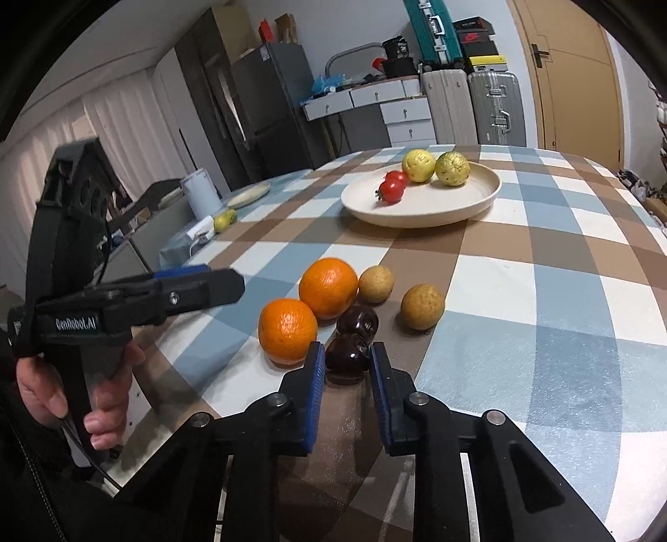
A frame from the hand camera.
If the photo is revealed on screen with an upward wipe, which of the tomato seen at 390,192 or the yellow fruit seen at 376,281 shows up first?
the yellow fruit

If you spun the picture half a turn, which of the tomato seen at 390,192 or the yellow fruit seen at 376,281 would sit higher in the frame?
the yellow fruit

